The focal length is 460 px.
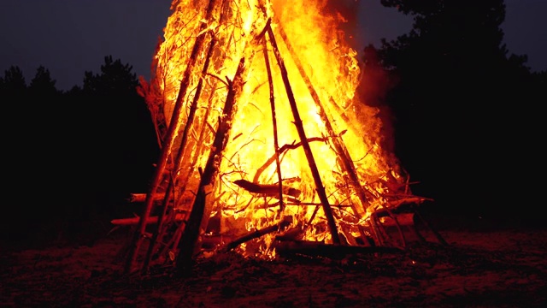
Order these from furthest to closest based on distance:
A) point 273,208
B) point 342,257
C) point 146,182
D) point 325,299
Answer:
point 146,182 → point 273,208 → point 342,257 → point 325,299

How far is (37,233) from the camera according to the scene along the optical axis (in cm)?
870

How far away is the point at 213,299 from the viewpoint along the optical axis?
411 centimetres

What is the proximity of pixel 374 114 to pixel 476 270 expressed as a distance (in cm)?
290

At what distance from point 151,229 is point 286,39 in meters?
4.91

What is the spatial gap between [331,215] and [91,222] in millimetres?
6362

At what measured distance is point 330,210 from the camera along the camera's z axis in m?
5.46

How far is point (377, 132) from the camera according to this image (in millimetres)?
6918

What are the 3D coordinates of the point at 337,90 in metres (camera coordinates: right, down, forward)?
(0.91, -0.91, 6.60)

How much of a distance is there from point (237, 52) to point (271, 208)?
2086 millimetres

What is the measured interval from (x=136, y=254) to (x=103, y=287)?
660 millimetres

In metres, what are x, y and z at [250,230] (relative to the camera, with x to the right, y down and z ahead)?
(-0.30, 1.01, 6.12)

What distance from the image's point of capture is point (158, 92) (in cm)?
623

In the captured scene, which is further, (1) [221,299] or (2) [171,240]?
(2) [171,240]

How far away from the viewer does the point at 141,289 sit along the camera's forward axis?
14.7 feet

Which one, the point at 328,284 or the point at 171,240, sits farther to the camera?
the point at 171,240

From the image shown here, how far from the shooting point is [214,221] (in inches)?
250

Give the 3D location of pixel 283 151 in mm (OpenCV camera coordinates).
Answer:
(127, -28, 6008)

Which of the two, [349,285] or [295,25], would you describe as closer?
[349,285]

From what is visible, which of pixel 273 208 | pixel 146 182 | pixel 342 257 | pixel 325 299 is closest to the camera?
pixel 325 299

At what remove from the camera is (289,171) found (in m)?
6.48

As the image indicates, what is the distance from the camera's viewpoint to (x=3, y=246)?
295 inches

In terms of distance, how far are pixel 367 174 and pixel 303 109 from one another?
1.33 meters
